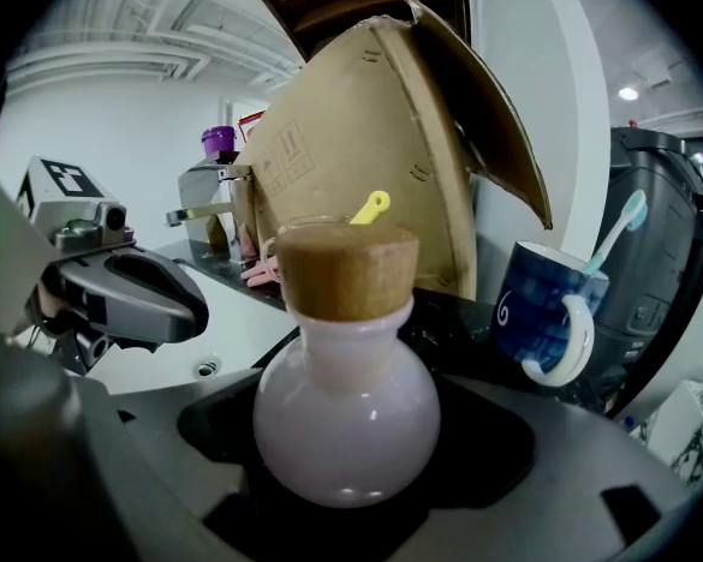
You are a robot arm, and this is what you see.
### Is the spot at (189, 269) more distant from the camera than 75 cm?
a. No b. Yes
a

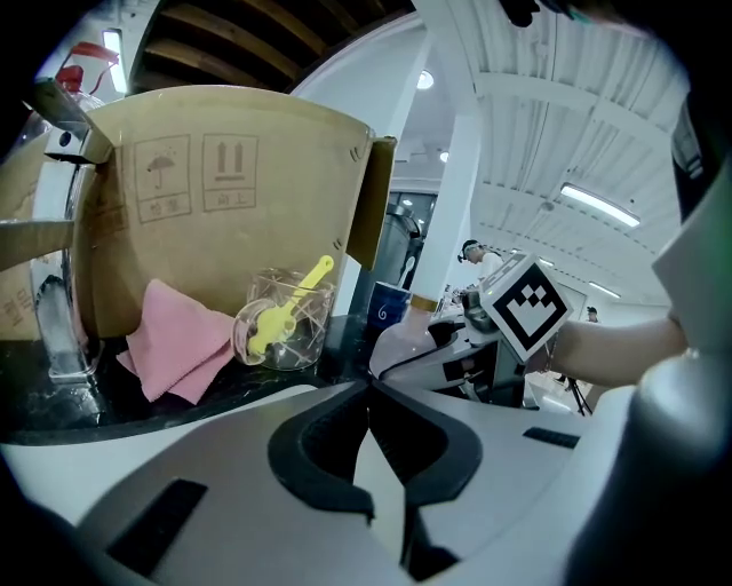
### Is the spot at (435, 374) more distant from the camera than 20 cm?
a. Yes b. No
b

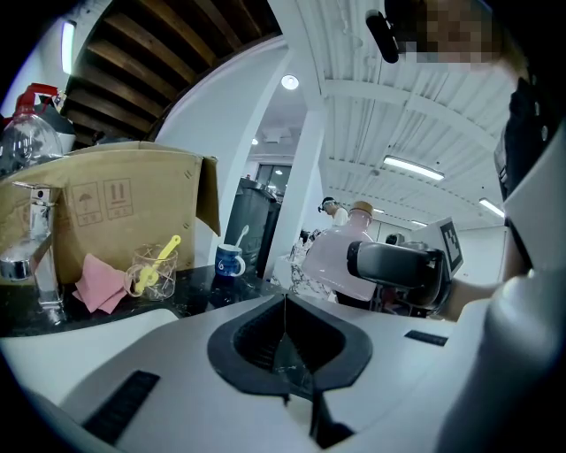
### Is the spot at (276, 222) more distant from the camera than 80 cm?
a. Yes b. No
a

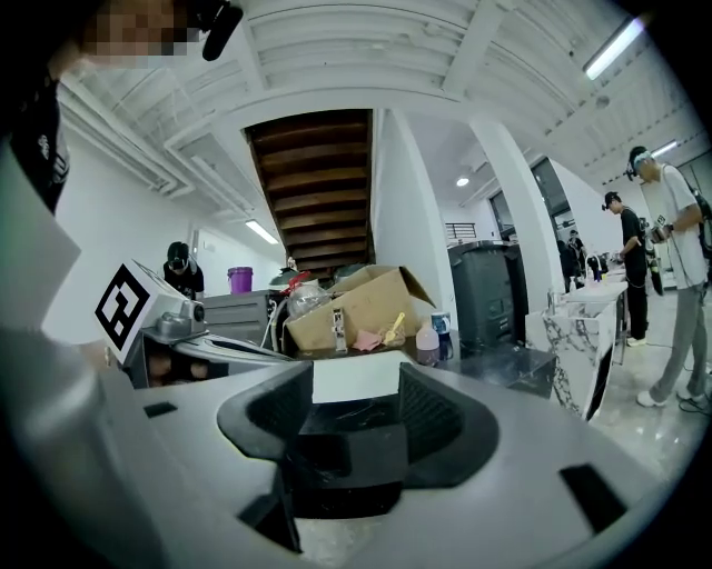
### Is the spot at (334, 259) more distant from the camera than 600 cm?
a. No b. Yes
a

